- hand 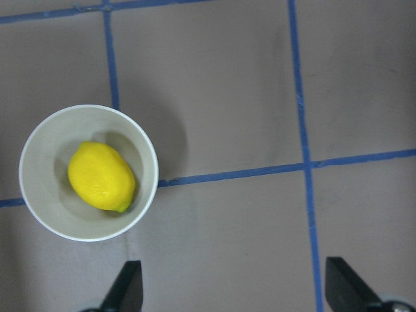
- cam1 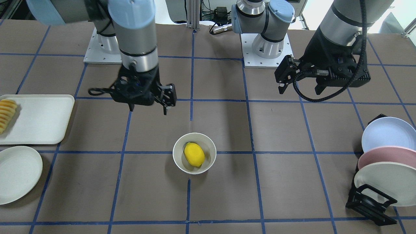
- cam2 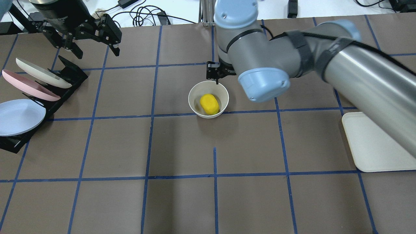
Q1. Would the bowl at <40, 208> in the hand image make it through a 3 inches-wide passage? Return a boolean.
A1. False

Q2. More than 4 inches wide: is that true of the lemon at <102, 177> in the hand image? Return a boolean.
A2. False

